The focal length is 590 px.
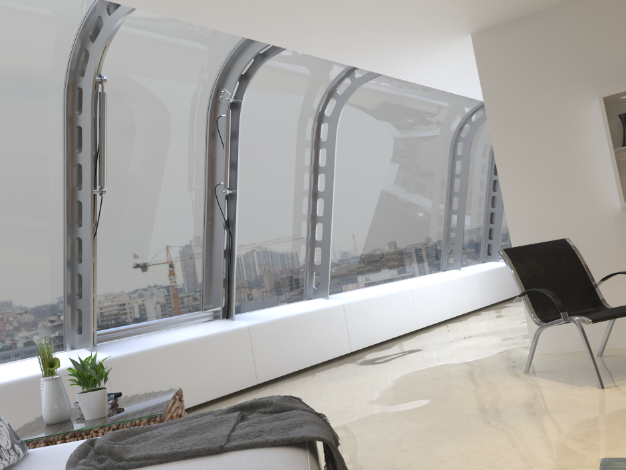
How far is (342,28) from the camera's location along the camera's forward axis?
473 centimetres

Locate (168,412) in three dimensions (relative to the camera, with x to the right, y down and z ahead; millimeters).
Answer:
(-806, 990, 3270)

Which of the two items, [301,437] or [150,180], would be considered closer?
[301,437]

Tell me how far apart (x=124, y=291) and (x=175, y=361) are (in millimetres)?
801

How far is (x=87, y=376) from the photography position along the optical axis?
322cm

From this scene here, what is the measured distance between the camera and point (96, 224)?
4761 mm

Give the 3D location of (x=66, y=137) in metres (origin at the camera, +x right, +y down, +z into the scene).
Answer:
(-1.96, -0.78, 4.69)

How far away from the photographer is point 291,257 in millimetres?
6963

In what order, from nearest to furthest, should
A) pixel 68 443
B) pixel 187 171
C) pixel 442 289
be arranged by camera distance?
pixel 68 443, pixel 187 171, pixel 442 289

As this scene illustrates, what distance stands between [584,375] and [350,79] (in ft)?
13.2

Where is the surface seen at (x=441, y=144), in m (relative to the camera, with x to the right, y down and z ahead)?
(2.04, -1.43, 9.41)

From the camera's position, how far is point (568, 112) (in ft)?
16.4

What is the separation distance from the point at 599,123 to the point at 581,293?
146 cm

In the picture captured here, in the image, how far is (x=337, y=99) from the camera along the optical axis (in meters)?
6.83

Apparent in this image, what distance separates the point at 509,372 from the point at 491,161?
6950mm

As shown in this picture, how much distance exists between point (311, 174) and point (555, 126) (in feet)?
9.54

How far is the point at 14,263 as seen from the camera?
178 inches

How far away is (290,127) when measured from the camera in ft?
22.0

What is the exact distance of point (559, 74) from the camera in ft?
16.5

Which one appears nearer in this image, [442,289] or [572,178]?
[572,178]

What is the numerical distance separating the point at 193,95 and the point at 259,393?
2.88m

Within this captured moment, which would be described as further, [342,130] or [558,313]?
[342,130]

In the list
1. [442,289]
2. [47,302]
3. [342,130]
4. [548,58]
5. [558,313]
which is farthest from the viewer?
[442,289]
